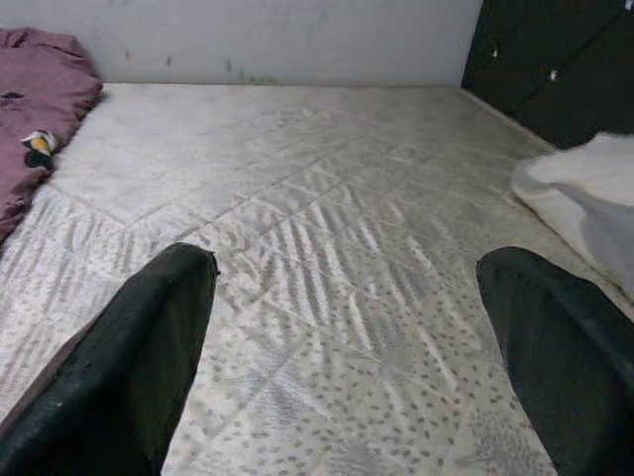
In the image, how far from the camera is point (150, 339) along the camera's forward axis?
6.5 centimetres

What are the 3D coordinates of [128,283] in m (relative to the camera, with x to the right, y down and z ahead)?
(-0.036, 0.009, 0.075)

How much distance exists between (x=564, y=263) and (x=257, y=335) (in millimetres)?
554

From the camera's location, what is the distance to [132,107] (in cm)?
111.0

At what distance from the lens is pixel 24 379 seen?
459 mm

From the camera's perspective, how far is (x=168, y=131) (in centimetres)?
100.6

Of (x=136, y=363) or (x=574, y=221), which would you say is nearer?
(x=136, y=363)

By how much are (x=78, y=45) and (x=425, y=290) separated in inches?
47.83

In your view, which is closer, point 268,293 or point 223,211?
point 268,293

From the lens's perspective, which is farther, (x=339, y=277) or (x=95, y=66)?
(x=95, y=66)

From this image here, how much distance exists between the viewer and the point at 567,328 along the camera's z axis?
72 millimetres

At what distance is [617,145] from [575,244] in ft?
0.700

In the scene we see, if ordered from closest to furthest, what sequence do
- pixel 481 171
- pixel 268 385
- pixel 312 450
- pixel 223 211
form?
pixel 312 450 → pixel 268 385 → pixel 223 211 → pixel 481 171

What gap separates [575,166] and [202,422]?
76.4 centimetres

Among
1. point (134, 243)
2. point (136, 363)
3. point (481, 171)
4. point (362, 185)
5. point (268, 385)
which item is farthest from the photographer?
point (481, 171)

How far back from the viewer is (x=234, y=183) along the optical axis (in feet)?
2.715

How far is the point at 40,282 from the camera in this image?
57.9cm

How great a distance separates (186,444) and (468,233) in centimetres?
57.9

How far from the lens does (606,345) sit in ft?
0.210

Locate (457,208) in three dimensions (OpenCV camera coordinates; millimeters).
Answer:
(282, -53, 821)

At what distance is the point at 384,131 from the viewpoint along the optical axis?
43.98 inches

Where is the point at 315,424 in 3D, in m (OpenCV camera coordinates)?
(-0.003, 0.204, 0.435)

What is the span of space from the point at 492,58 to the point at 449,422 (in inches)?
48.64
